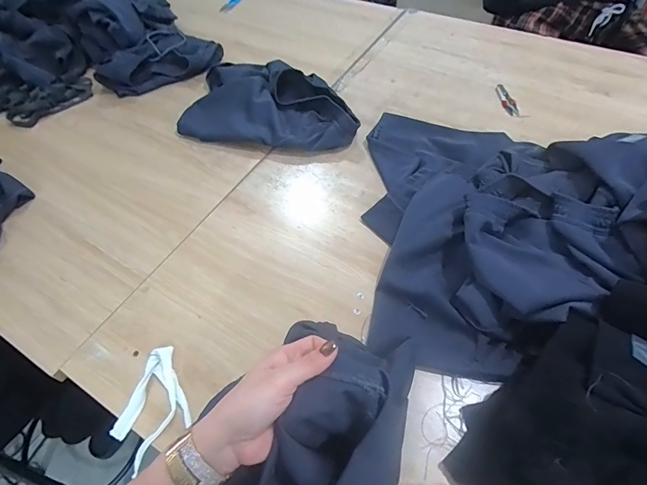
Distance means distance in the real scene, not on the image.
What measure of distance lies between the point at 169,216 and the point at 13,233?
0.872ft

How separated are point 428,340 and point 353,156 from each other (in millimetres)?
388

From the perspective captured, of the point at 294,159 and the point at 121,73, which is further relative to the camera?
the point at 121,73

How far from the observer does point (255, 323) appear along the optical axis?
1.819 ft

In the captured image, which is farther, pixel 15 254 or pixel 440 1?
pixel 440 1

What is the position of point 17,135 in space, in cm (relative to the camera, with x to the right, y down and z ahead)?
(-69.2, -24.2, 85.7)

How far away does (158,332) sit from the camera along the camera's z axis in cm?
55.2

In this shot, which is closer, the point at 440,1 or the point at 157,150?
the point at 157,150

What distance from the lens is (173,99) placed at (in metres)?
0.86

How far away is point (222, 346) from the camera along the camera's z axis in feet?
1.77

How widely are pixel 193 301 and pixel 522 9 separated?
107.1cm

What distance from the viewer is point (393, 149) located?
2.410ft

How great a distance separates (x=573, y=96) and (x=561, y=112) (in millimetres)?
60

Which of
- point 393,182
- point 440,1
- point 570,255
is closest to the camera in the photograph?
point 570,255

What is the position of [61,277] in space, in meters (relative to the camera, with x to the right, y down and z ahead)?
(-0.423, 0.057, 0.613)

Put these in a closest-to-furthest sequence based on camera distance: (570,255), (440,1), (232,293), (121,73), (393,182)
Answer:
(570,255) < (232,293) < (393,182) < (121,73) < (440,1)

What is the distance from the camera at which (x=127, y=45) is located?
0.95 metres

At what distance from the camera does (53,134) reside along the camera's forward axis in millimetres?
819

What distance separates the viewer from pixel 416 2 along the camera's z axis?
1.79m

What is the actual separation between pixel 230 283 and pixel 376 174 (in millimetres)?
335

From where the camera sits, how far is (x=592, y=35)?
98.3 cm

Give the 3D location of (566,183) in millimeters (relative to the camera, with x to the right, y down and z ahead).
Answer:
(362, -88, 565)

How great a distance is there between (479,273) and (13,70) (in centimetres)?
111.9
